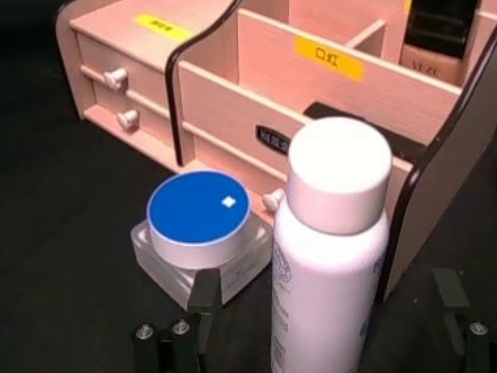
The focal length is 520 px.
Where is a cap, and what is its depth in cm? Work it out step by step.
Pixel: (338, 155)
Endpoints: (336, 233), (341, 117)
Span in the image = √((341 − 336)² + (233 − 117)²) = 116 px
Actual span ≈ 4.0 cm
Depth = focal length × actual span / span in the image = 520 × 4.0 / 116 = 17.9 cm
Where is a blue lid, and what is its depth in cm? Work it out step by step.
Pixel: (198, 207)
Endpoints: (148, 207), (249, 207)
Span in the image = 249 − 148 = 101 px
Actual span ≈ 5.2 cm
Depth = focal length × actual span / span in the image = 520 × 5.2 / 101 = 26.8 cm
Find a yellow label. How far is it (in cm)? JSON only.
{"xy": [323, 55], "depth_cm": 31.8}
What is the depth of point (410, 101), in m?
0.296
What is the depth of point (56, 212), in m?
0.331
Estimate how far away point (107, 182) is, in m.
0.356
